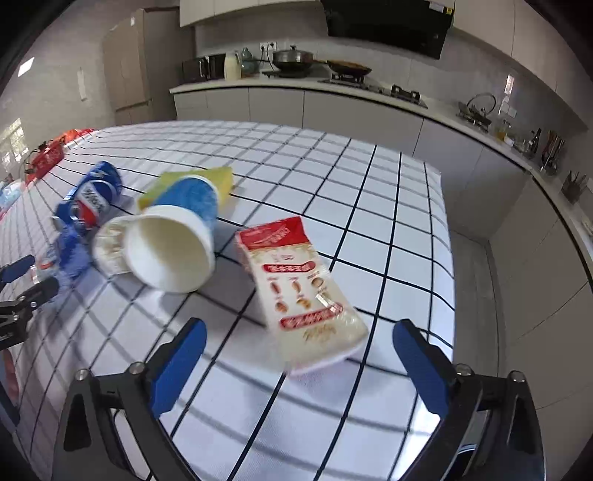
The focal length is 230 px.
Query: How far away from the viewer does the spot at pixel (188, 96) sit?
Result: Roughly 143.3 cm.
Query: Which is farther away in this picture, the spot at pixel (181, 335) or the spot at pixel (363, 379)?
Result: The spot at pixel (363, 379), I'd say.
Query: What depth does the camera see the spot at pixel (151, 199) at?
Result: Its depth is about 20.3 cm.
